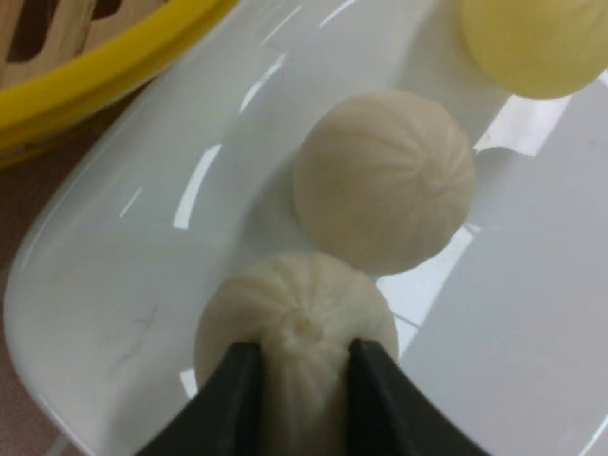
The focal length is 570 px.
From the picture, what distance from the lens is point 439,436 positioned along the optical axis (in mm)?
82

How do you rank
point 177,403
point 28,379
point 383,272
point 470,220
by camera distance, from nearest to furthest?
1. point 177,403
2. point 28,379
3. point 383,272
4. point 470,220

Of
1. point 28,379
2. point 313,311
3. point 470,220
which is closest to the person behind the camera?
point 313,311

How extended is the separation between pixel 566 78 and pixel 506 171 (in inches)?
1.79

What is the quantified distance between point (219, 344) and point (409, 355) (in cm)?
10.1

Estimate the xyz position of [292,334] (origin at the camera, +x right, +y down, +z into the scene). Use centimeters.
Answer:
(-0.2, 2.0, 10.7)

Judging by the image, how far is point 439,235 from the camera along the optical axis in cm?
15.5

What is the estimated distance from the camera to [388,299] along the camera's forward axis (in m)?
0.192

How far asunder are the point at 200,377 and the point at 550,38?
13.4 cm

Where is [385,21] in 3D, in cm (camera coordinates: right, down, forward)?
(2.5, -6.4, 17.9)

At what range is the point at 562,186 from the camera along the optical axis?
0.223 meters

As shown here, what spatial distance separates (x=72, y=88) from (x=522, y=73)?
0.429 feet

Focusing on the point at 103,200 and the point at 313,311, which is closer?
the point at 313,311

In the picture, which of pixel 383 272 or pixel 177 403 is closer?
pixel 177 403

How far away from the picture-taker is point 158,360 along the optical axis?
6.12 inches

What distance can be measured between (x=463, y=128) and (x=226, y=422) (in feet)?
0.477

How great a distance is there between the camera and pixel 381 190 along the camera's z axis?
14.8 cm

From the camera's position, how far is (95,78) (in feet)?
0.317

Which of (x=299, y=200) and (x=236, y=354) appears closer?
(x=236, y=354)

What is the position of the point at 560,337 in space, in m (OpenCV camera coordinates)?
(0.100, 0.043, 0.229)

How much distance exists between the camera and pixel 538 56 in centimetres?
16.7

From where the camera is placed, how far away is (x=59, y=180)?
144 mm

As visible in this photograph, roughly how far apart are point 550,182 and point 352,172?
107mm
